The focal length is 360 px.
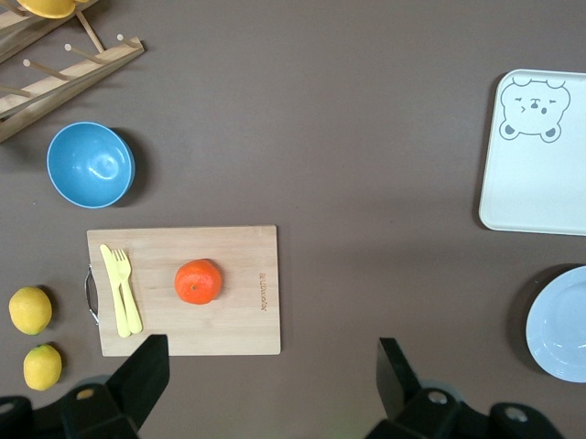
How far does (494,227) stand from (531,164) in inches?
4.83

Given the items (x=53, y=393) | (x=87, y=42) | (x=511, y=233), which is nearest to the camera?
(x=87, y=42)

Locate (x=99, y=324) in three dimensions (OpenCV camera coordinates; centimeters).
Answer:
(-35.9, 18.4, 64.4)

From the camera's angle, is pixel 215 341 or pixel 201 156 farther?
pixel 215 341

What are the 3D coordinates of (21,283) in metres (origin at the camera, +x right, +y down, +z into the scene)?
(-0.500, 0.111, 0.641)

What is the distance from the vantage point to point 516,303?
647mm

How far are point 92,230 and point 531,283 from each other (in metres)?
0.79

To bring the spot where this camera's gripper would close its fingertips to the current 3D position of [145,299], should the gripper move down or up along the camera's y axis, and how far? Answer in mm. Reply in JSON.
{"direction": "down", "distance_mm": 74}

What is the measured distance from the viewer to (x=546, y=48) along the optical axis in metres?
0.58

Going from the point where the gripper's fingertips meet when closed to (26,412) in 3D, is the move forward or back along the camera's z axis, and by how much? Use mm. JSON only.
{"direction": "back", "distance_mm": 64}

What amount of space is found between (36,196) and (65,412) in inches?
25.80

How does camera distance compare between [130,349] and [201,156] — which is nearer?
[201,156]

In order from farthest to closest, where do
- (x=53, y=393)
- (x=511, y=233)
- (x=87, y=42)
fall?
(x=53, y=393)
(x=511, y=233)
(x=87, y=42)

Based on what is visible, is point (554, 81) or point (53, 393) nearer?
point (554, 81)

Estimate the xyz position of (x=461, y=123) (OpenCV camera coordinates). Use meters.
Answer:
(0.281, -0.170, 0.596)

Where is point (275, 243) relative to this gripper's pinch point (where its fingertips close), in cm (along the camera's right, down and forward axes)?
(-2.5, -2.7, 45.1)

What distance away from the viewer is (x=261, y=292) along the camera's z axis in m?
0.63

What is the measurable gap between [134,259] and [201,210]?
0.483 feet

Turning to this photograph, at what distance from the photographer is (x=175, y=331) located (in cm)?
64.5

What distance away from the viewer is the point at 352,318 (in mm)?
650

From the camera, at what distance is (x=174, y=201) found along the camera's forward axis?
618mm

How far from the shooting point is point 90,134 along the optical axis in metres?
0.57

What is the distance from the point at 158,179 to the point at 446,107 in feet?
1.66

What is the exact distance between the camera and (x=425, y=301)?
0.65 meters

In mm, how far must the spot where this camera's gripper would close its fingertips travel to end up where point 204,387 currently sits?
589

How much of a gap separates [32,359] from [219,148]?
19.69 inches

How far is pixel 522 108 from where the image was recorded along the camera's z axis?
589mm
